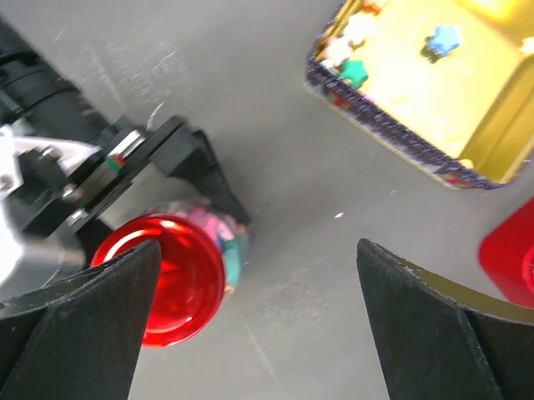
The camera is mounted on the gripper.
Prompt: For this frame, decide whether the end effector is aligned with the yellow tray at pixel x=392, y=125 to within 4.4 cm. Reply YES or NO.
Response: NO.

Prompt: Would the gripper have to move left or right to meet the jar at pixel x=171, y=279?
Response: left

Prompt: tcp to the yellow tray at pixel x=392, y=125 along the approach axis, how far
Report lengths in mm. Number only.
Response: 110

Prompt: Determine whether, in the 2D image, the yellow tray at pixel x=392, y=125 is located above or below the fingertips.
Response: Above.

